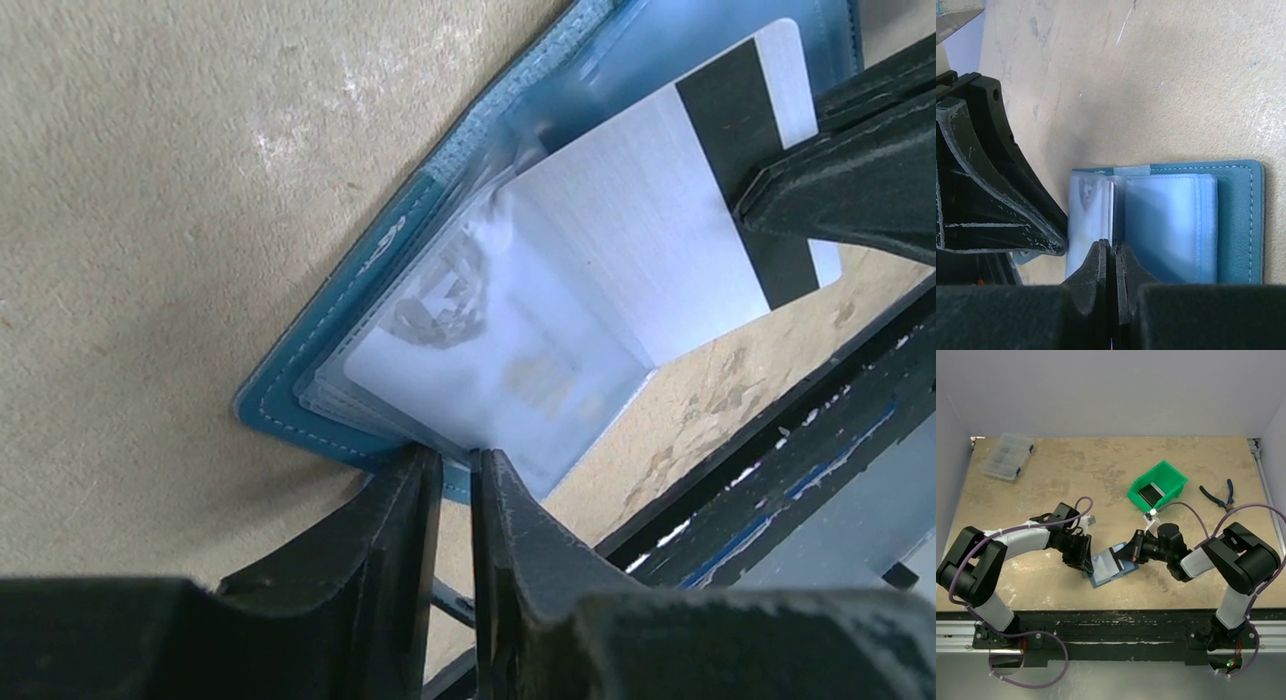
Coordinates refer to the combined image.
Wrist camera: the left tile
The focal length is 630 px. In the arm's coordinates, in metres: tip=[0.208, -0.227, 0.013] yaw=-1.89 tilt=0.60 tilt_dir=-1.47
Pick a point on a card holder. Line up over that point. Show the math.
Card holder: at (340, 366)
Spot straight below the gripper: (454, 456)
Error right in the image: about -0.023 m
Error up in the image: about 0.035 m
Image right, in the arm's axes = (cos(yaw), sin(yaw)) = (cos(-1.89), sin(-1.89)) = (-0.314, -0.949)
Image up, in the arm's axes = (-sin(yaw), cos(yaw)) = (0.949, -0.314)
Move = error right * image right + error up * image up = -0.023 * (-0.314, -0.949) + 0.035 * (0.949, -0.314) = (0.040, 0.011) m
Goal = tip + move = (0.208, -0.227) + (0.040, 0.011) = (0.248, -0.216) m
Length of the move = sqrt(0.040^2 + 0.011^2) = 0.041 m
Lined up before the move (within 0.02 m)? 0.041 >= 0.02, so no
